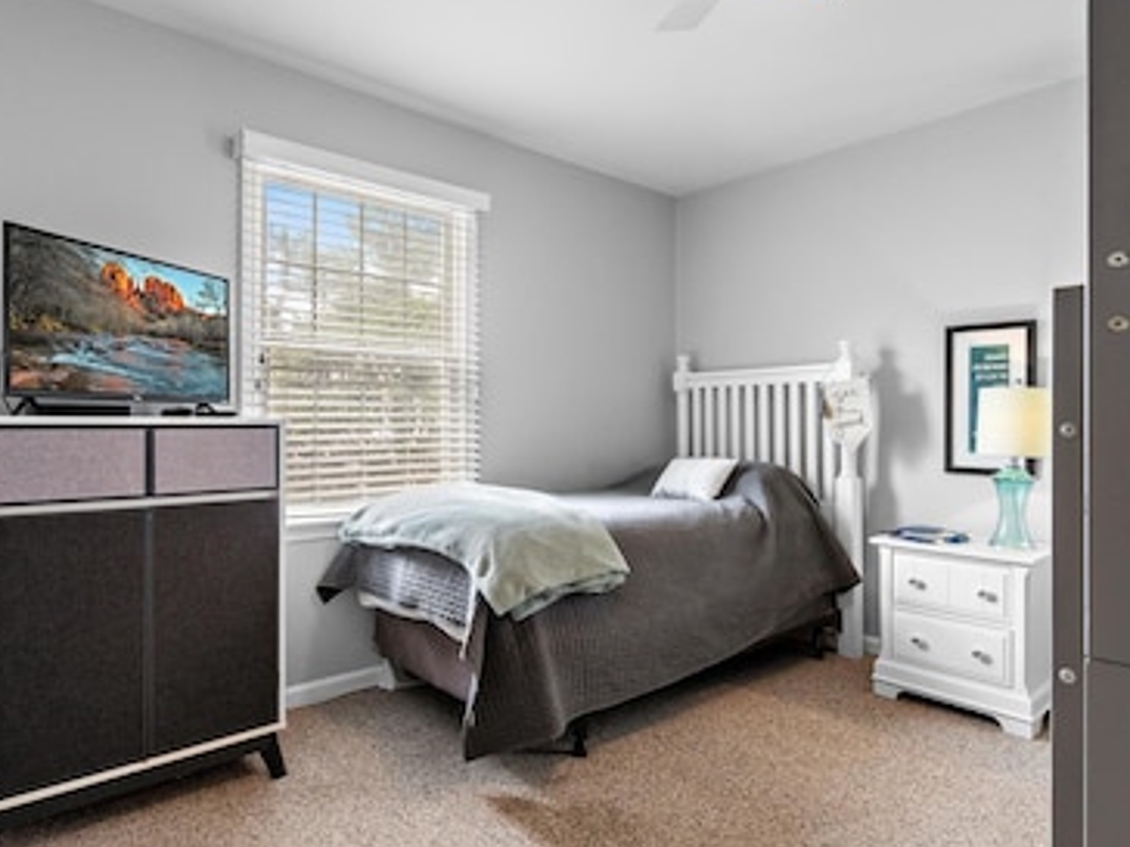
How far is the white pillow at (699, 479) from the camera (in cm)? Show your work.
Opposite edges: (650, 493), (737, 461)
Physical size ≈ 43.4 cm
Size in the image = √((737 − 650)² + (493 − 461)²) = 93 px
Focal length ≈ 760 px
Depth = focal length × physical size ÷ size in the image = 760 × 43.4 ÷ 93 = 354.7 cm
